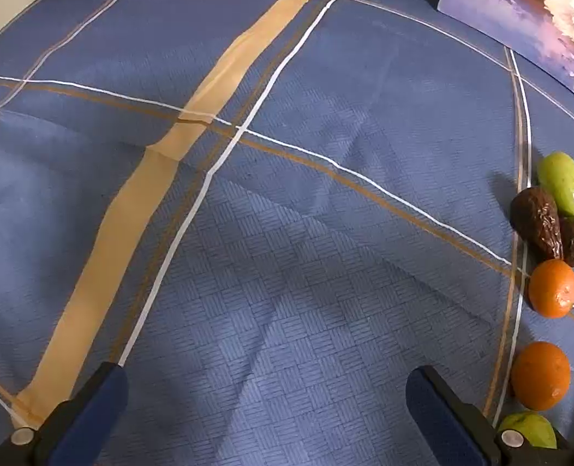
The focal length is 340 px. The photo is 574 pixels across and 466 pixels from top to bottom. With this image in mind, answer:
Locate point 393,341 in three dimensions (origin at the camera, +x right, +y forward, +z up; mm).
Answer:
(52, 150, -52)

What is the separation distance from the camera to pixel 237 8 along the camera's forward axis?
0.832 ft

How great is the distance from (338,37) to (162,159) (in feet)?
0.570

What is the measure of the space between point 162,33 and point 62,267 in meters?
0.209

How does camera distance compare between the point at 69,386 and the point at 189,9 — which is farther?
the point at 189,9

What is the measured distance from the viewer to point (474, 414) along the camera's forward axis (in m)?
0.071

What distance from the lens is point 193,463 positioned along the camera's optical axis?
12.1cm

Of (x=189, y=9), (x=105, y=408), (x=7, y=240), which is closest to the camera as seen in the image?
(x=105, y=408)

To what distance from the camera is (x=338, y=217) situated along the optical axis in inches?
6.85

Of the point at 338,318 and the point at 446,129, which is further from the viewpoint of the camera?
the point at 446,129

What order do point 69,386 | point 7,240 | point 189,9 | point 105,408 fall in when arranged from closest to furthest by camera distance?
1. point 105,408
2. point 69,386
3. point 7,240
4. point 189,9

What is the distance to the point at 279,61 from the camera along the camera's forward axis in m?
0.220

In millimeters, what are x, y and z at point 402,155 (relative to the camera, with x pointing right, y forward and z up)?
(71, 194, 49)

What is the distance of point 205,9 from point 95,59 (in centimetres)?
10.8

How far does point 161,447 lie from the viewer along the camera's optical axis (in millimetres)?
122

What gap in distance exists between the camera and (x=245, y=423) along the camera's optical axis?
5.15 inches

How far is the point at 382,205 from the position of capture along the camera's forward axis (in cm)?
17.9

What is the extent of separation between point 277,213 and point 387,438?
125mm

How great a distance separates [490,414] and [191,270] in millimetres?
178

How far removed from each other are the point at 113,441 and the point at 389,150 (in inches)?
8.68

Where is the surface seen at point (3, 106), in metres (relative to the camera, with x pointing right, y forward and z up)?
(-0.249, 0.203, 0.123)

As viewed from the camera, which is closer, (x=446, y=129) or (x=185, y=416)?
(x=185, y=416)

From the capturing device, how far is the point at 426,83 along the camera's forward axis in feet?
0.739
